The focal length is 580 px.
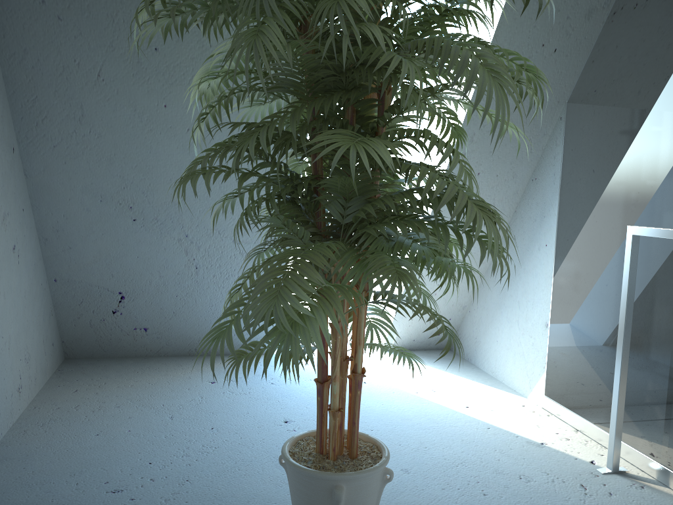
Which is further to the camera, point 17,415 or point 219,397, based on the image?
point 219,397

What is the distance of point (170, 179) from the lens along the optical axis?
8.08 feet

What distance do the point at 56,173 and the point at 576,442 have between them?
2328mm

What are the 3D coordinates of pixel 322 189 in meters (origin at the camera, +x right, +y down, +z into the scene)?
(-0.04, -0.16, 1.47)

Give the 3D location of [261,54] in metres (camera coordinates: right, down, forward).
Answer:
(-0.14, -0.35, 1.05)

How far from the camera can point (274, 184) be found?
4.80 feet

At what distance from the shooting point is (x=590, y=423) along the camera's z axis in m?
2.33

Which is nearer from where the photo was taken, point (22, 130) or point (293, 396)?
point (22, 130)

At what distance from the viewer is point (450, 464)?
2.05 metres

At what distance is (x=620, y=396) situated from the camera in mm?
2003

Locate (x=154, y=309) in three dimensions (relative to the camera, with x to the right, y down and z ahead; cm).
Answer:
(-93, 29, 298)

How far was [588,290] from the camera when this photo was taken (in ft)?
7.74

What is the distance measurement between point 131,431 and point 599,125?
7.14 feet

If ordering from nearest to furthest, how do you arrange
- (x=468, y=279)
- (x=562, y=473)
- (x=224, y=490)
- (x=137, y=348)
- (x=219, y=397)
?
1. (x=468, y=279)
2. (x=224, y=490)
3. (x=562, y=473)
4. (x=219, y=397)
5. (x=137, y=348)

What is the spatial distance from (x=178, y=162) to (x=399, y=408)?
1421 mm

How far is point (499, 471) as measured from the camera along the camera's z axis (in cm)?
201

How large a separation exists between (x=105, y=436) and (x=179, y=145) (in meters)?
1.16

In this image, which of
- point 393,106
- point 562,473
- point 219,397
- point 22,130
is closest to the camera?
point 393,106

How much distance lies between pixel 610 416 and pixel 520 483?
0.54 metres

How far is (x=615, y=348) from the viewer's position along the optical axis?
2203 mm

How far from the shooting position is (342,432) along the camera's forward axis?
59.6 inches

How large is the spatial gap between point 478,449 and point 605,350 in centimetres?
63

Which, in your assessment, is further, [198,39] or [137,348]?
[137,348]
